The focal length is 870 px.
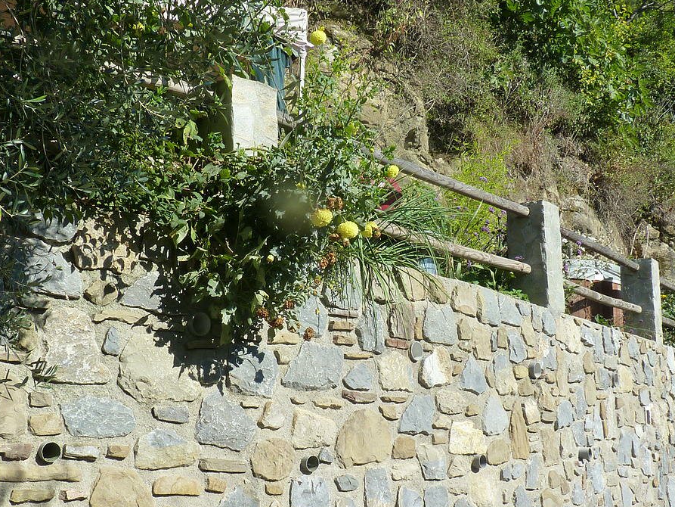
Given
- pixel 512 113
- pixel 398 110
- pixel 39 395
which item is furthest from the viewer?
pixel 512 113

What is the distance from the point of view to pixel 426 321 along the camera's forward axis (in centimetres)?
470

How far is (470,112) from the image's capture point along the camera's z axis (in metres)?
9.73

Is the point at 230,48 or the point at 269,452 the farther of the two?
the point at 269,452

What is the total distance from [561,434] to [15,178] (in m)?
4.40

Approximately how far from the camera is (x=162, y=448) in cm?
326

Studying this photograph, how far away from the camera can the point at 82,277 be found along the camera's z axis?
3160 millimetres

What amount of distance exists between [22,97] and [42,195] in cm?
37

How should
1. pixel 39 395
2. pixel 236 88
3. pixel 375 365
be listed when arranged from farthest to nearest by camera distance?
pixel 375 365 → pixel 236 88 → pixel 39 395

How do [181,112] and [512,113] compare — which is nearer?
[181,112]

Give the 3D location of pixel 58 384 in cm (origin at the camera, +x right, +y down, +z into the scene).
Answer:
(-99, 46, 301)

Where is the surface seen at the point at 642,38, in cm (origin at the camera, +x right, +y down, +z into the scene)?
(520, -363, 1547)

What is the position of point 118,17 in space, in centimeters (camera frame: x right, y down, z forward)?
(-71, -75, 281)

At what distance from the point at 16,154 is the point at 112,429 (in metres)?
1.08

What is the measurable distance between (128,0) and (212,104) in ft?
2.57

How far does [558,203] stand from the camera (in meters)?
10.8

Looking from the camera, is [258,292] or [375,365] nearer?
[258,292]

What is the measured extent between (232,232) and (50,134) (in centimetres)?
93

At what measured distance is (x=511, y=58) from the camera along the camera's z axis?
10.6 meters

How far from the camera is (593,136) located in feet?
41.2

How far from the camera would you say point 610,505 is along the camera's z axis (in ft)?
21.5

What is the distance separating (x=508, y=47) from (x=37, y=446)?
923 cm

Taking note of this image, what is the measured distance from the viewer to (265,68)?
10.7 feet
